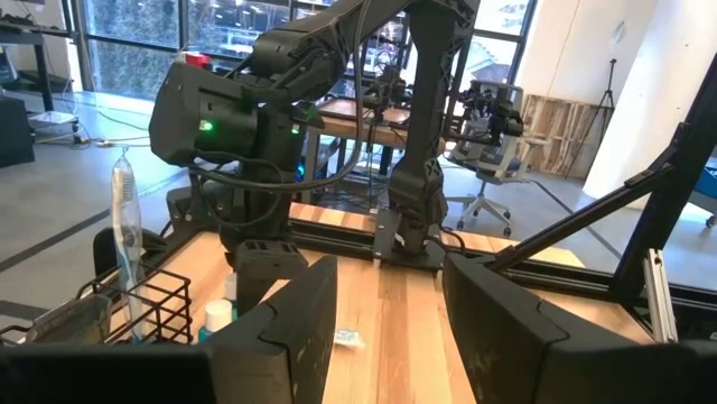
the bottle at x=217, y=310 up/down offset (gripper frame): 14.0 centimetres down
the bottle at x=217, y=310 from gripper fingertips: 26.0 centimetres
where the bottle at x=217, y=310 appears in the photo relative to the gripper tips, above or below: below
